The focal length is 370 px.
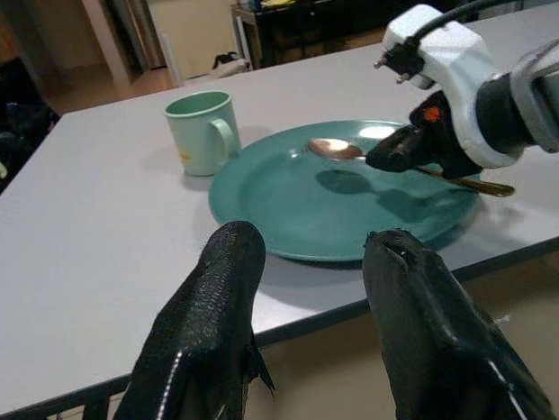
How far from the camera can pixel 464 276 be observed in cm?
26.8

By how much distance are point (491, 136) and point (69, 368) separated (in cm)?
30.6

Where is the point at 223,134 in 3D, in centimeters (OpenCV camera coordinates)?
(-5.8, -7.8, 38.3)

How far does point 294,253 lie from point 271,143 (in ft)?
0.616

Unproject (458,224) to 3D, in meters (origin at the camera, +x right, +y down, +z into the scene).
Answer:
(0.145, 0.012, 0.295)

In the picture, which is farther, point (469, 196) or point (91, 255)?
point (91, 255)

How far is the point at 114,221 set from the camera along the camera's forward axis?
386mm

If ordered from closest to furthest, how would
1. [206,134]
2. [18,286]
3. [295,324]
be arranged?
[295,324], [18,286], [206,134]

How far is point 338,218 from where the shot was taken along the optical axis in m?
0.321

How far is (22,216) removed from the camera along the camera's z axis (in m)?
0.431

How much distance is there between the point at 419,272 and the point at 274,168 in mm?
329

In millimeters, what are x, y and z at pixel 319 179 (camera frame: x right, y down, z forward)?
(41, -30, 376)

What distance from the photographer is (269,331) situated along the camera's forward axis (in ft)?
0.799

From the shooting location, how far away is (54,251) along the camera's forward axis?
362 millimetres

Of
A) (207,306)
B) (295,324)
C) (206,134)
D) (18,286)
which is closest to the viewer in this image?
(207,306)

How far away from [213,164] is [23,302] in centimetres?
21.8

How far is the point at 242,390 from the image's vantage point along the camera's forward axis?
0.236 feet

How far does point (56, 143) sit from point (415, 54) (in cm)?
61.1

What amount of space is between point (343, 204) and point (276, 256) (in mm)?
85

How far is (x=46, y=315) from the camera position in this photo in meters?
0.290

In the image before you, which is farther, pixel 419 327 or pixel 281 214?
pixel 281 214

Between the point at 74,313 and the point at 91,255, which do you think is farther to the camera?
the point at 91,255

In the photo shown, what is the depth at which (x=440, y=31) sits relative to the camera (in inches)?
8.78
